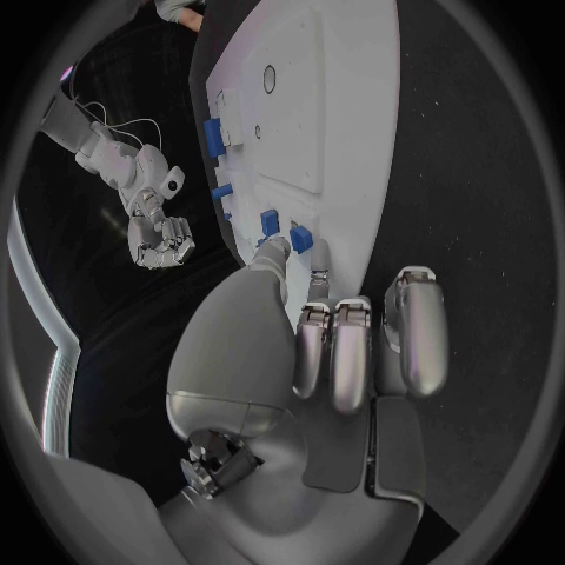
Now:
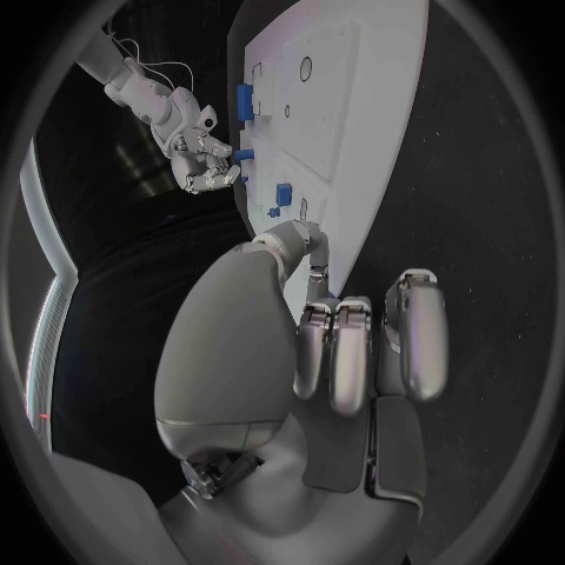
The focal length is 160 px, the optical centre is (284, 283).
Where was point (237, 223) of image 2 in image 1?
[228, 260]
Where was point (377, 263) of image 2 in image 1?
[391, 272]
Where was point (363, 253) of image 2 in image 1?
[372, 265]
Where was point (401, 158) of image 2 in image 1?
[400, 143]
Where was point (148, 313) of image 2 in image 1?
[155, 372]
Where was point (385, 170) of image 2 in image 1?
[383, 162]
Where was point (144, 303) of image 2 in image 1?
[148, 362]
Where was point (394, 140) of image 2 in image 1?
[388, 124]
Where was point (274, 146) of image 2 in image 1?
[251, 173]
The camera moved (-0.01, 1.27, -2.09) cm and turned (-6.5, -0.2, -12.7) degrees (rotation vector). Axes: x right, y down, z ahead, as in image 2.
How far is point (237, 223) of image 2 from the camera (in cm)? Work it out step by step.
Same point in image 1: (228, 260)
Lens distortion: too large to triangulate
Depth by eye ≈ 111.9 cm
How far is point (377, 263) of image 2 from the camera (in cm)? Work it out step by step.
Same point in image 1: (391, 272)
Lens distortion: too large to triangulate
Depth by eye ≈ 11.8 cm
